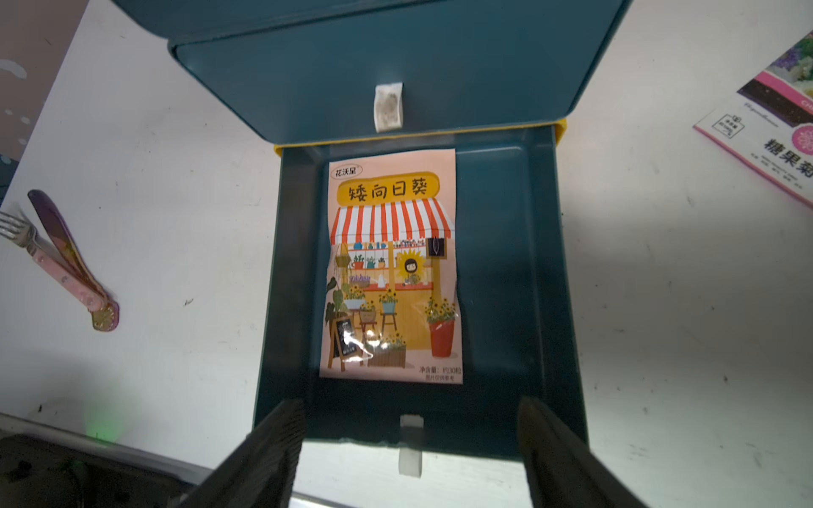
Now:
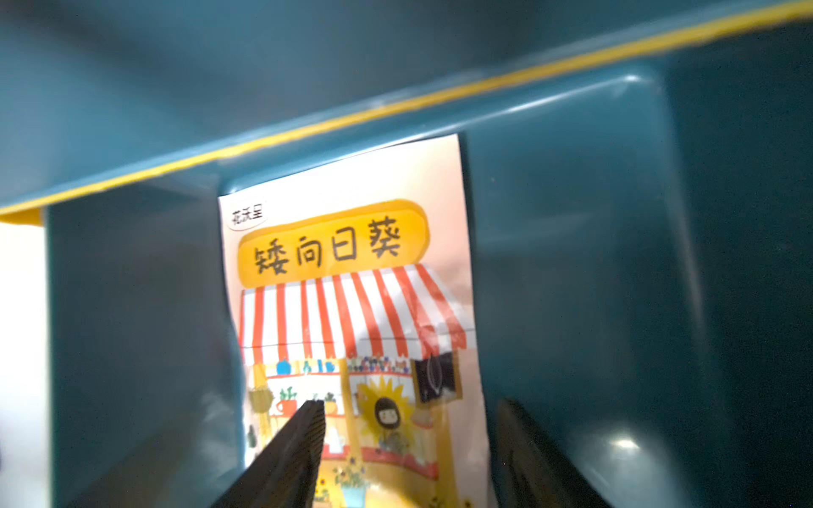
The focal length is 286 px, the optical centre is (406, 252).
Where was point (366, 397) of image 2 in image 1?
[401, 259]
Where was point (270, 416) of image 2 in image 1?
[347, 269]
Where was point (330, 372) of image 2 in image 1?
[383, 248]
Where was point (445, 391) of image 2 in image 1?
[439, 254]
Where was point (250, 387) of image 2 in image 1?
[337, 254]
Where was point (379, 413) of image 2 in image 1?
[406, 266]
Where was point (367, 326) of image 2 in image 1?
[406, 226]
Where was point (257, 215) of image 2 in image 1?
[351, 172]
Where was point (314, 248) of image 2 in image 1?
[382, 190]
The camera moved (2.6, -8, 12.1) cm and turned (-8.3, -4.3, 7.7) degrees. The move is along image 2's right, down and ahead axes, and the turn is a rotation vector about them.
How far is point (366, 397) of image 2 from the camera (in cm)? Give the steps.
In image 1: (401, 259)
Lens distortion: small, but non-square pixels can throw off triangulation
Depth ≈ 10.9 cm
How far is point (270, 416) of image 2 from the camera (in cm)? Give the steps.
In image 1: (347, 269)
Lens distortion: small, but non-square pixels can throw off triangulation
Depth ≈ 12.0 cm
